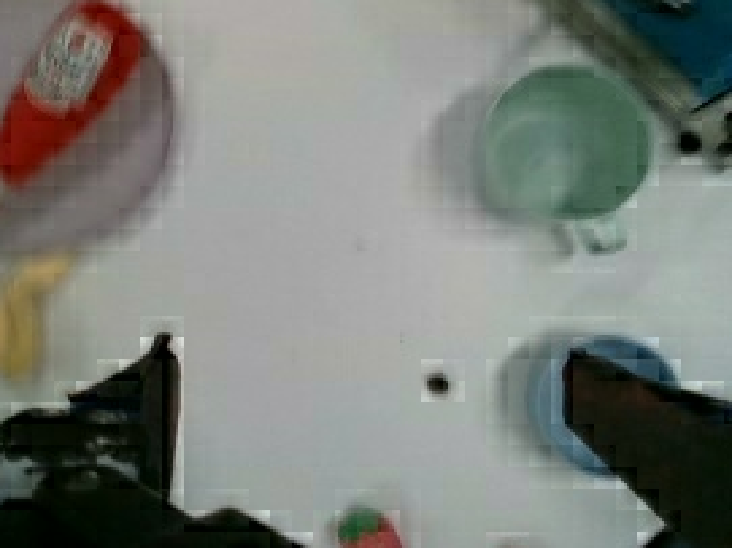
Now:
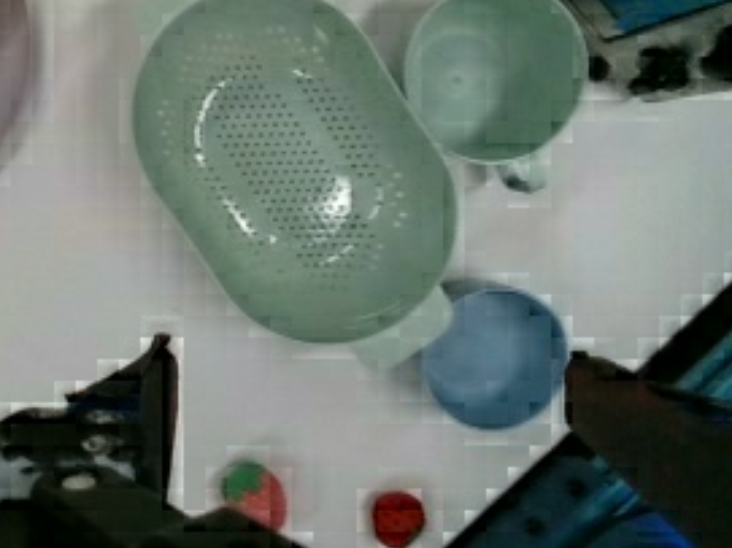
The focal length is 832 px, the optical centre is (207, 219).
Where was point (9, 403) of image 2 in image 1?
out of view
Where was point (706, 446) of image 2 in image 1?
on the gripper
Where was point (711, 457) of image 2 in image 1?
on the gripper
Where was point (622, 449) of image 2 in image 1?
on the gripper
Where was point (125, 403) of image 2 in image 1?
on the gripper
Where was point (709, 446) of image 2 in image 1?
on the gripper
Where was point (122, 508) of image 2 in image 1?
on the gripper
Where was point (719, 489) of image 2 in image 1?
on the gripper
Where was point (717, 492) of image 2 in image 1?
on the gripper
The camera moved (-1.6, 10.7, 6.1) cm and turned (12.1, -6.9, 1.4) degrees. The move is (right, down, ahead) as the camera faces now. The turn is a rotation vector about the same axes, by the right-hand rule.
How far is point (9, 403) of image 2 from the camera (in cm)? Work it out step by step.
Same point in image 1: out of view, so can't triangulate
Estimated depth ~ 60.8 cm
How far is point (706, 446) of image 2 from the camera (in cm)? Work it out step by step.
Same point in image 1: it moves with the camera, so can't triangulate
Estimated depth ~ 12.6 cm
